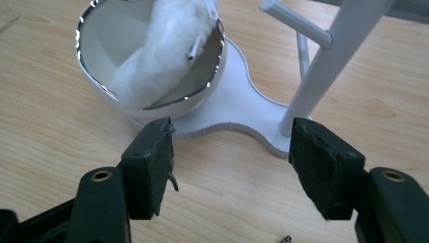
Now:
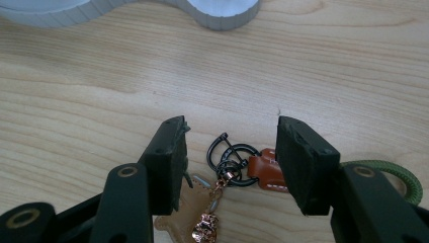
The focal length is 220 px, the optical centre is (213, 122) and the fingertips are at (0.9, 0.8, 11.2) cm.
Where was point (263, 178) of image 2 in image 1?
out of view
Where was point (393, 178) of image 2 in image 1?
out of view
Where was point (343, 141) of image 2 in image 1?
out of view
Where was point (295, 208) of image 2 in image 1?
out of view
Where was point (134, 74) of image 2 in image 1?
[222, 180]
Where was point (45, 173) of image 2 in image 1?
out of view
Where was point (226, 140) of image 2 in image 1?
[289, 241]
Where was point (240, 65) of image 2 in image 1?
[297, 184]
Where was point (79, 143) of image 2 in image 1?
[178, 228]
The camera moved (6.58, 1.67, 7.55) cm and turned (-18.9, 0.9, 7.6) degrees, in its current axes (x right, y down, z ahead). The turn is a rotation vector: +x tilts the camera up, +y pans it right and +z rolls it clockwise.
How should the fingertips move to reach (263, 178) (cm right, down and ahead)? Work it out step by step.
Match in image 1: out of view, so can't triangulate
Depth ≈ 13.4 cm
Right of the camera = (x - centre x) × depth / focal length = (263 - 213) × 13.4 / 220 = 3.0 cm
Down from the camera = (y - centre y) × depth / focal length = (178 - 122) × 13.4 / 220 = 3.4 cm
Offset = (right, down, depth) - fingertips = (3.0, 3.4, 13.4) - (0.9, 0.8, 11.2) = (2.1, 2.6, 2.2) cm
Between the fingers? no
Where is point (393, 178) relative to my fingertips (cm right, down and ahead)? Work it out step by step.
Match in image 1: out of view, so can't triangulate
Depth ≈ 14.2 cm
Right of the camera = (x - centre x) × depth / focal length = (393 - 213) × 14.2 / 220 = 11.6 cm
Down from the camera = (y - centre y) × depth / focal length = (178 - 122) × 14.2 / 220 = 3.6 cm
Offset = (right, down, depth) - fingertips = (11.6, 3.6, 14.2) - (0.9, 0.8, 11.2) = (10.7, 2.8, 3.0) cm
Between the fingers? no
